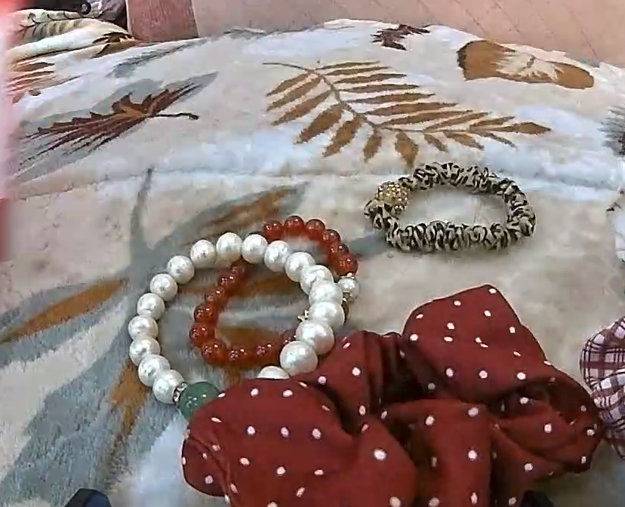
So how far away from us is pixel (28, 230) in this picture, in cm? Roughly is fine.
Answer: 18 centimetres
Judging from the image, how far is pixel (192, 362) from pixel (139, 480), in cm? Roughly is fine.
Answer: 4 centimetres
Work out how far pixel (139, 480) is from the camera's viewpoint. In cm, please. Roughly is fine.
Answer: 10 centimetres
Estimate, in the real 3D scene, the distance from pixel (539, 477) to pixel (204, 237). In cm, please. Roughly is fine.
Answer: 14 centimetres
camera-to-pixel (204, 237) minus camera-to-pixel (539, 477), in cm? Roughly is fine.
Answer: 10 centimetres
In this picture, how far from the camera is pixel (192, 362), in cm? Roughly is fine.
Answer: 13 centimetres
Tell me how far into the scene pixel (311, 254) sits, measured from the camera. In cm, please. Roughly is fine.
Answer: 16 centimetres
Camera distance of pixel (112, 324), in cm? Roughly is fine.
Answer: 14 centimetres
